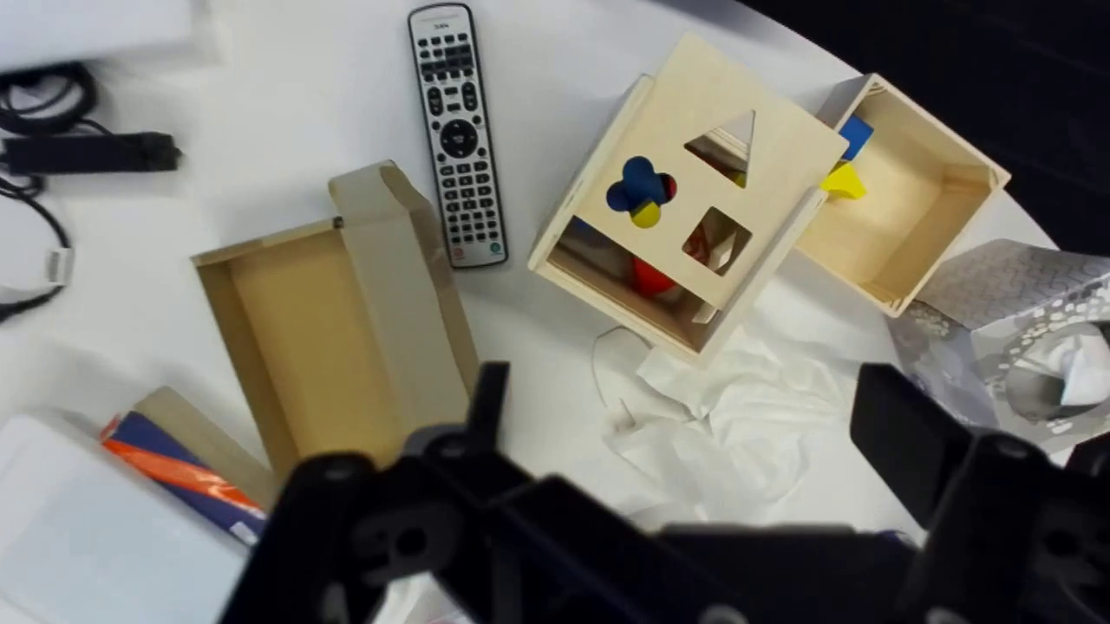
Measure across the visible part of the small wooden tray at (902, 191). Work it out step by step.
Real size ≈ 14.1 cm
Opposite edges: (823, 267), (935, 117)
Apparent size = √((935 - 823)² + (267 - 117)²) = 187 px
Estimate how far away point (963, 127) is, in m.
1.201
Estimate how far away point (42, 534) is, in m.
0.521
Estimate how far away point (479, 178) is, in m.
0.523
